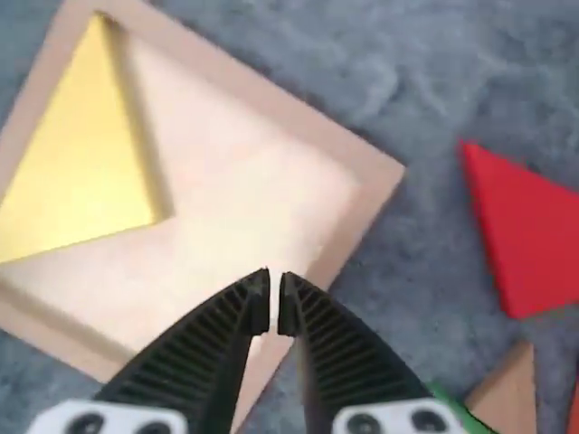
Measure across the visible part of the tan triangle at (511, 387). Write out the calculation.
Real size ~ 2.1 cm
Edges: (477, 387), (534, 387)
Size in pixels = 534 - 477 = 57 px
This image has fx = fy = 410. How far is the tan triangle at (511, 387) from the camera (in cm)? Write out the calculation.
Depth = focal length * real size / size in pixels = 410 * 2.1 / 57 = 15.1 cm
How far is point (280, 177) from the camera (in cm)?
14.8
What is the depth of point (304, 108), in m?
0.14
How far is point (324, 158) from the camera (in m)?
0.15
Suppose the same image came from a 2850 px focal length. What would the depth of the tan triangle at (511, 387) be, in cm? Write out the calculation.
Depth = focal length * real size / size in pixels = 2850 * 2.1 / 57 = 105.0 cm
